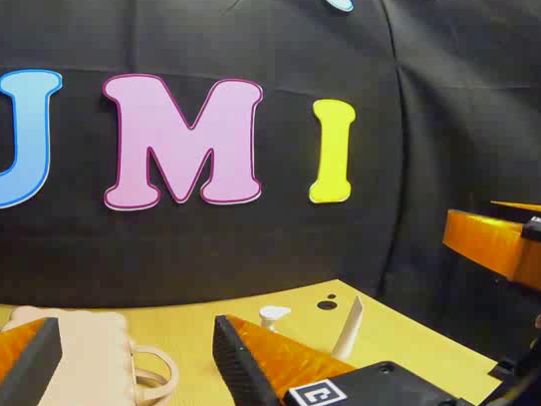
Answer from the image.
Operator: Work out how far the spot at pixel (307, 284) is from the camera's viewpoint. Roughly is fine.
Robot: 37 inches
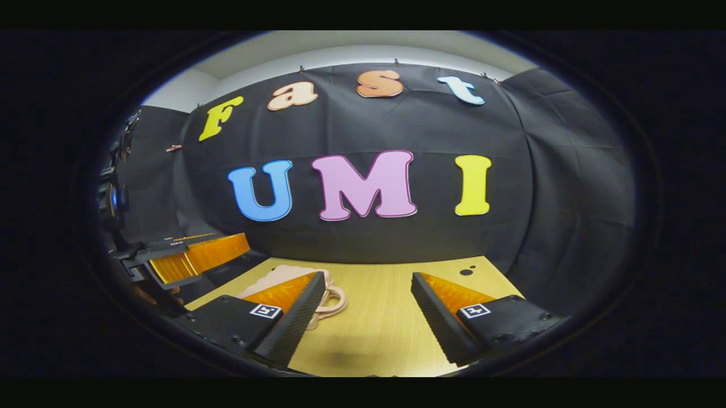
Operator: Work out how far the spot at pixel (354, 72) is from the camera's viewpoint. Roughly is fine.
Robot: 23 inches
